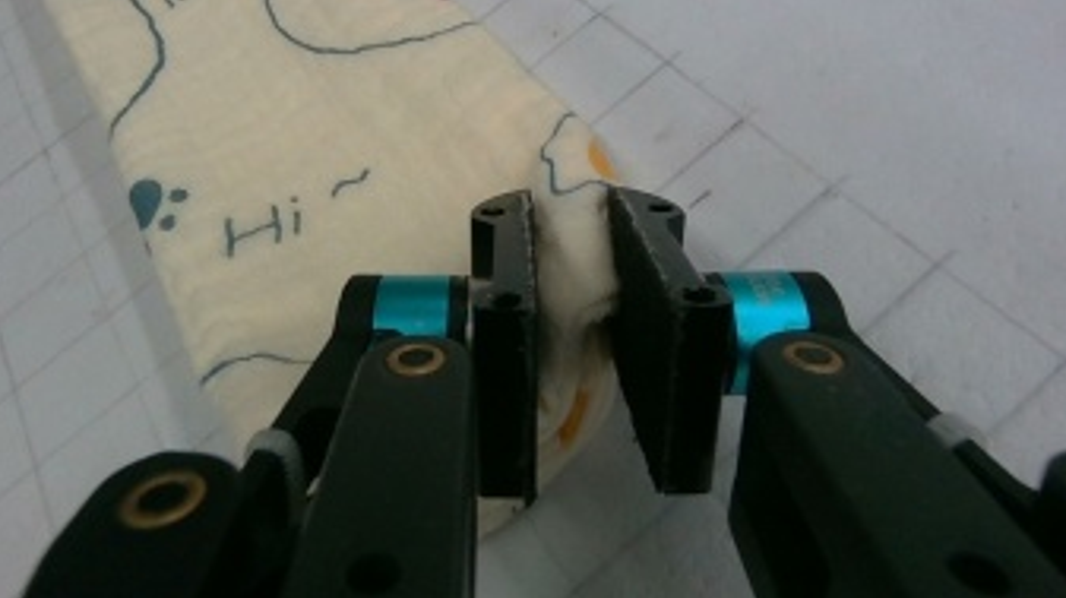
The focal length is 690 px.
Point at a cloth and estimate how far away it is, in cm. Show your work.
Location: (324, 115)
Edges: (138, 215), (505, 52)
Size in the image = sqrt((505 - 138)**2 + (215 - 52)**2) = 402 px
Actual size ~ 7.3 cm
Depth = focal length * actual size / size in the image = 690 * 7.3 / 402 = 12.5 cm
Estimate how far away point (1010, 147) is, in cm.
10.7
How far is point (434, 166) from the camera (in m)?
0.11
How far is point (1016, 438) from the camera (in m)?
0.09
